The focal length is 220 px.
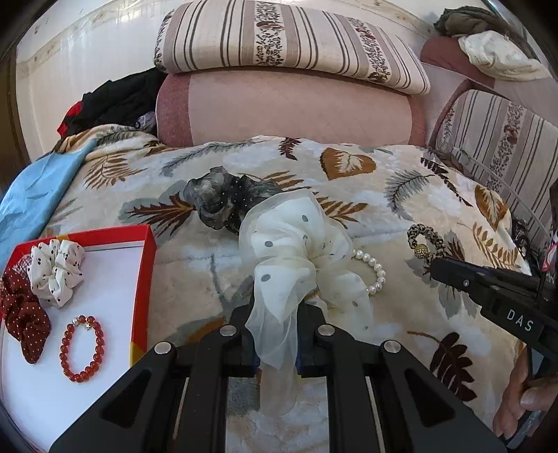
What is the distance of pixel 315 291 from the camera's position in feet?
0.365

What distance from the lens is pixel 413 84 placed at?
39.5 centimetres

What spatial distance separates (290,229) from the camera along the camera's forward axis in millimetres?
119

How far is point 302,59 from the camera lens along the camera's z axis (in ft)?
1.147

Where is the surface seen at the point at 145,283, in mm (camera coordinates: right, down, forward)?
(-117, 44, 162)

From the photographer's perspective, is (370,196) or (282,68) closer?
(370,196)

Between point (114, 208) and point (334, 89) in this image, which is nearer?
point (114, 208)

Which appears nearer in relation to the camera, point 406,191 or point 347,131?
point 406,191

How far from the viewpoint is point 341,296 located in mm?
120

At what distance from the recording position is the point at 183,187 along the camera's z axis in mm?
293

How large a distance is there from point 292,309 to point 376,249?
18.4cm

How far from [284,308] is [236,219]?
146 mm

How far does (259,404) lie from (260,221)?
0.129 m

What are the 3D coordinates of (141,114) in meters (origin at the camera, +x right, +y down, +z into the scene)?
(-0.375, -0.327, 0.436)

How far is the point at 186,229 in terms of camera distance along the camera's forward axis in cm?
23.2

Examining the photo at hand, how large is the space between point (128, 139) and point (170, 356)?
53.8 centimetres

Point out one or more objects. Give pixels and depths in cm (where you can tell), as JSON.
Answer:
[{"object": "white scrunchie", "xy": [56, 272]}, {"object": "hair tie", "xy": [423, 239]}, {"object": "pink bolster", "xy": [289, 108], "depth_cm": 44.7}, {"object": "dark red scrunchie", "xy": [23, 313]}, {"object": "cream dotted sheer scrunchie", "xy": [296, 251], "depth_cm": 11.2}, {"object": "grey-black scrunchie", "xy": [223, 202], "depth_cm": 20.3}]

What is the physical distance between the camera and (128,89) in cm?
41.4
